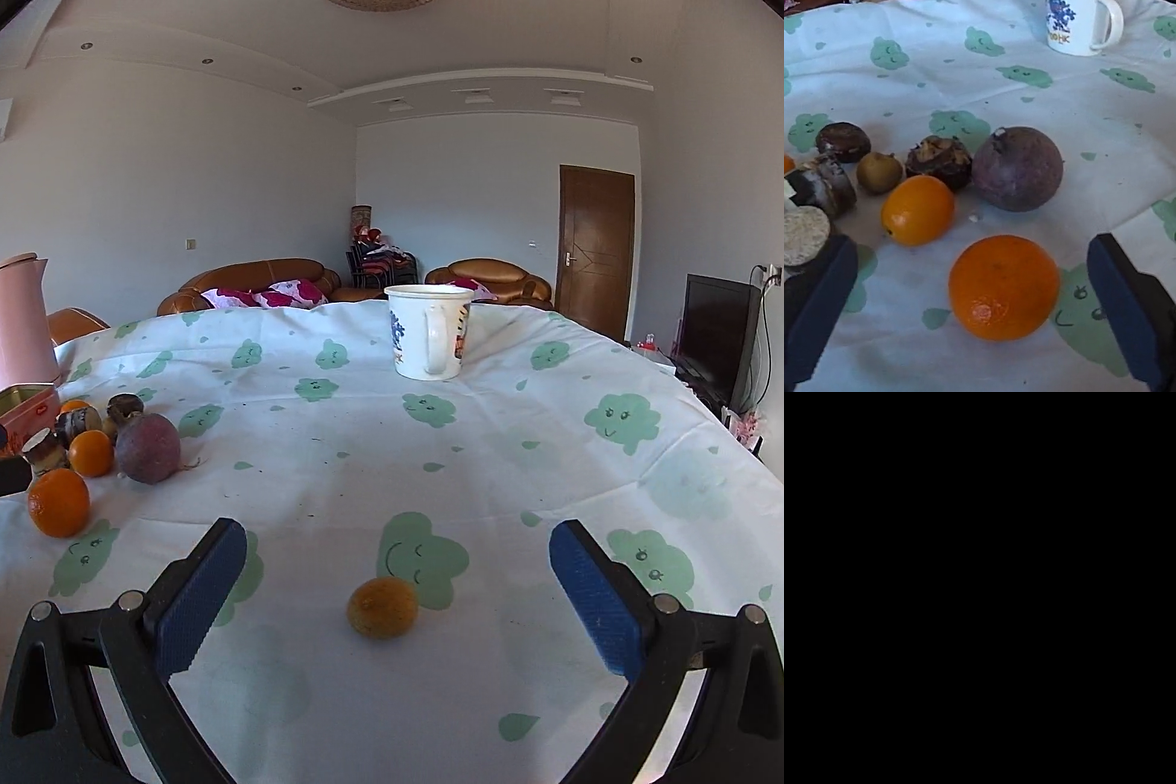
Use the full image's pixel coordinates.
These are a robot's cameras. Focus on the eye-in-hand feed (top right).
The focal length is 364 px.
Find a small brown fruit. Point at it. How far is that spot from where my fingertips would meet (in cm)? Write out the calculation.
Where the fingertips would meet: at (971, 238), depth ≈ 13.1 cm
Small brown fruit: at (878, 172), depth ≈ 21.6 cm
Forward = object depth - fingertip depth = 21.6 - 13.1 = 8.5 cm
Right of the fingertips ≈ -5.6 cm
Down from the fingertips ≈ -1.7 cm
Total distance = sqrt(forward^2 + right^2 + down^2) = sqrt(8.5^2 + (-5.6)^2 + (-1.7)^2) = 10.3 cm
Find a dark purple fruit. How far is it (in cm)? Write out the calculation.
Pixel: (1017, 169)
Edges: (971, 169), (1063, 169)
Size in pixels = 1063 - 971 = 92 px
Physical size ≈ 5.1 cm
Depth = focal length * physical size / size in pixels = 364 * 5.1 / 92 = 20.2 cm
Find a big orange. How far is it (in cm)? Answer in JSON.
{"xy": [1004, 288], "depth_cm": 13.2}
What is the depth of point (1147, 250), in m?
0.18
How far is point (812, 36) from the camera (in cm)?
40.7
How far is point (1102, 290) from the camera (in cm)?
9.4
